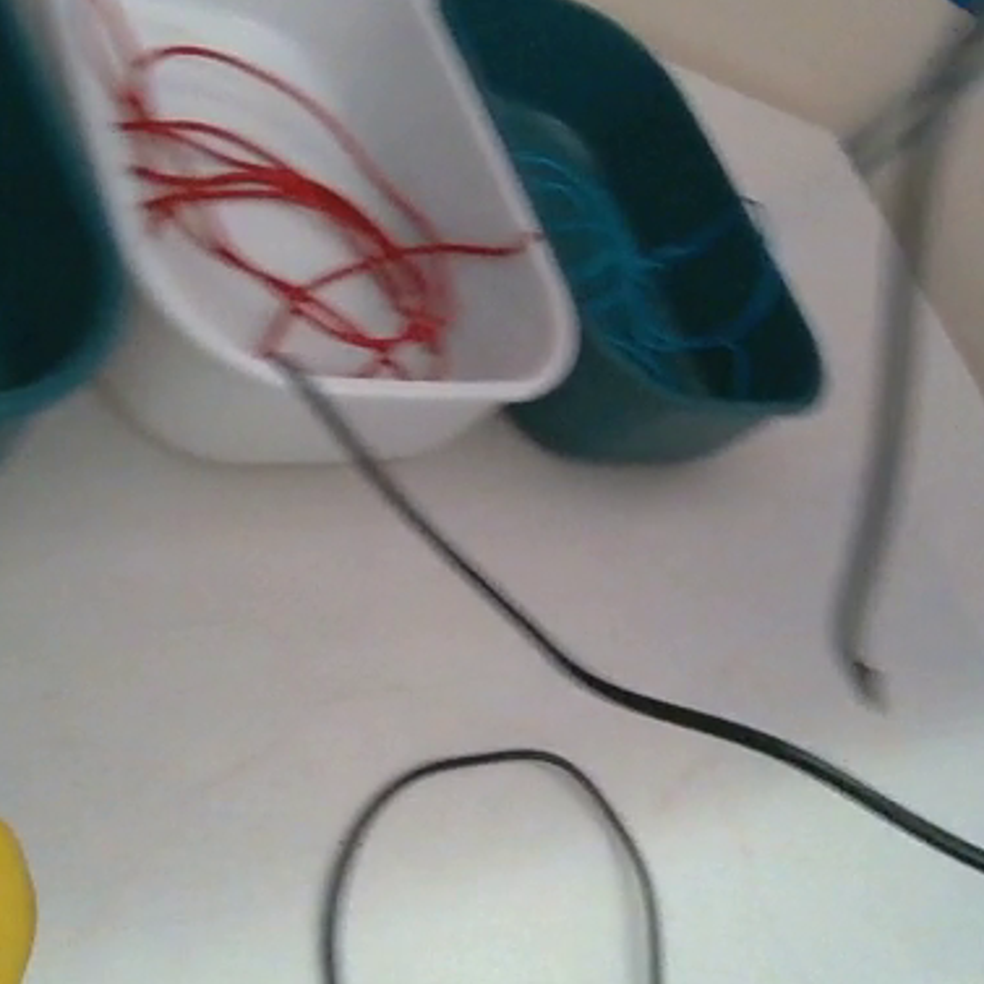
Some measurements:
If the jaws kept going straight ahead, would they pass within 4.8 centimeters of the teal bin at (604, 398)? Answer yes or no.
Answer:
no
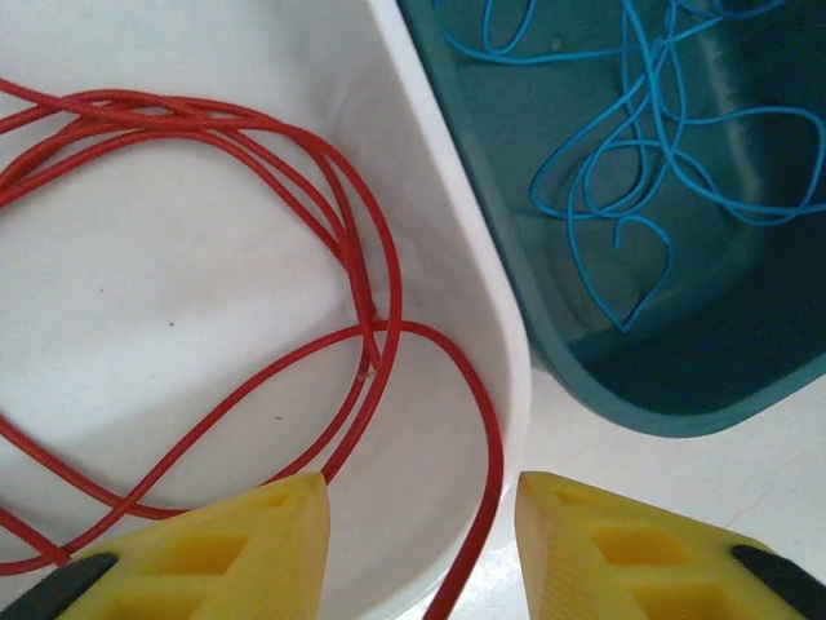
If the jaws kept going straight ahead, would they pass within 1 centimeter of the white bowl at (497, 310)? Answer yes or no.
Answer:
no
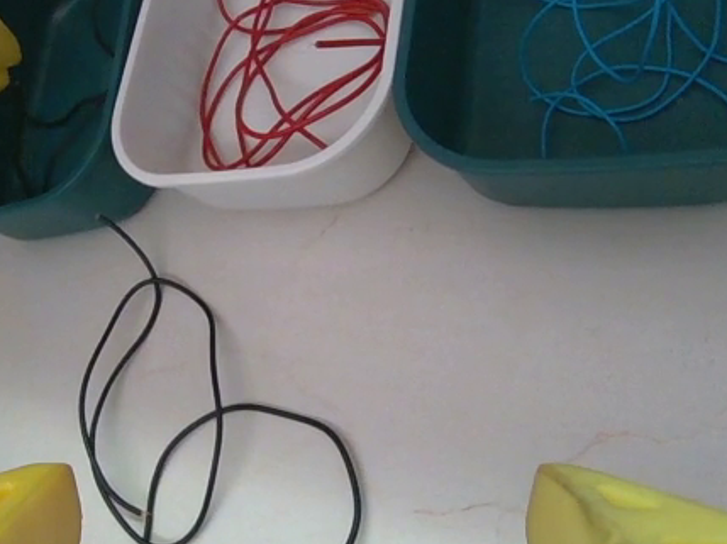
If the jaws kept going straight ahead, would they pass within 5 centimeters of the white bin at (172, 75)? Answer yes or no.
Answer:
no
